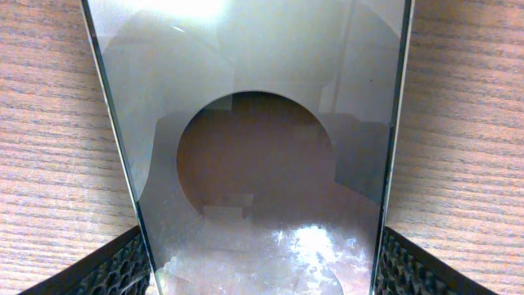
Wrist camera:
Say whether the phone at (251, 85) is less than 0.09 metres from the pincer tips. Yep.
